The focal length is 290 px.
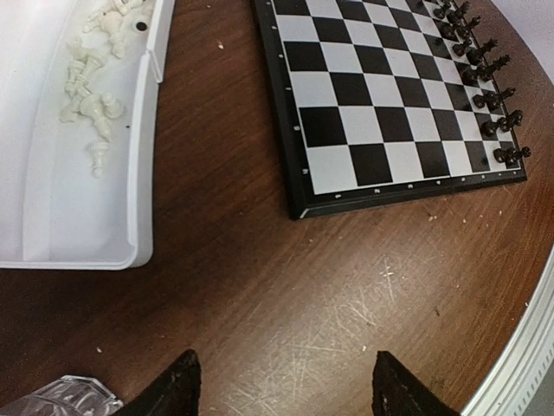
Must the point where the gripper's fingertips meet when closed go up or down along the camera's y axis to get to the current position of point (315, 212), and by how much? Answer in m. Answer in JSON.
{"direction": "up", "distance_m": 0.055}

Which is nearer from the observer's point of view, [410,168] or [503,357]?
[410,168]

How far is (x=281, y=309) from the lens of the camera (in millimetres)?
192

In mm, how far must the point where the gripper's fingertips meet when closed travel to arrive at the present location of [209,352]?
107

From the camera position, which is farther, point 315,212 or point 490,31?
point 490,31

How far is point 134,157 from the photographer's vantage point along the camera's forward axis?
0.476 ft

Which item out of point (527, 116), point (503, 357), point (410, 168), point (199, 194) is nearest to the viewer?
point (199, 194)

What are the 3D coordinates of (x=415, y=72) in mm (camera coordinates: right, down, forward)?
(123, -135, 232)

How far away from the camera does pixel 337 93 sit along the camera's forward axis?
0.682 ft

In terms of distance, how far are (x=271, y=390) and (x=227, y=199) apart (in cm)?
13.8

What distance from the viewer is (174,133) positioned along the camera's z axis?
19.3 centimetres

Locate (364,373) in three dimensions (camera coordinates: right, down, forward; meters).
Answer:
(0.062, 0.121, 0.199)

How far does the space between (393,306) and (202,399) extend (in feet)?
0.519

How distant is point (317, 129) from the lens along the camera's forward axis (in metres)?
0.199

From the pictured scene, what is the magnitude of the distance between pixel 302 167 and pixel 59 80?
0.204m

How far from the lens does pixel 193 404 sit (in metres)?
0.084

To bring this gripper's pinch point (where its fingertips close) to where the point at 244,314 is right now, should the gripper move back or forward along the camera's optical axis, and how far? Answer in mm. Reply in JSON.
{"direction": "forward", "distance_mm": 94}

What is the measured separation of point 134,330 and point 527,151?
383mm

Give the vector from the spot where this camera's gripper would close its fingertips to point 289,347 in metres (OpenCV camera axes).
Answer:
(0.002, 0.038, 0.096)

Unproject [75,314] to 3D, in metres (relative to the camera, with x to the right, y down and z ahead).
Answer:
(-0.146, 0.068, 0.160)

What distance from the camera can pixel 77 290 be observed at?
0.536 feet

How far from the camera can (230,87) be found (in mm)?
207

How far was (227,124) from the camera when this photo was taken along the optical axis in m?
0.203

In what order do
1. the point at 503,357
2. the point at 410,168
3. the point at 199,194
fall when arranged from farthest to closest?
the point at 503,357 → the point at 410,168 → the point at 199,194

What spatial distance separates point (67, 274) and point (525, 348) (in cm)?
46.6

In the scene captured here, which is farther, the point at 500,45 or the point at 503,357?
the point at 500,45

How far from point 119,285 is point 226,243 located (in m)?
0.080
